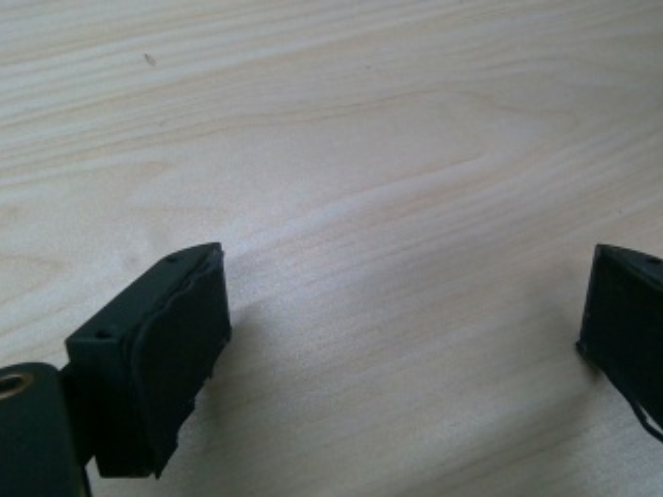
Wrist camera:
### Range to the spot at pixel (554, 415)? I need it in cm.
9.2 centimeters.

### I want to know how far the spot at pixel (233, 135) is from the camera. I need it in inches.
5.3 inches.

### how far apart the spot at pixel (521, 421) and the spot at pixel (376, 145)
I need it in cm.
8.1 centimeters.

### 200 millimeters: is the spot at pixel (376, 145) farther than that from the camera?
No.

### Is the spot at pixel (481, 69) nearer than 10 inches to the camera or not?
Yes.

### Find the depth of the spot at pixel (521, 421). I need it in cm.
9.2 centimeters.

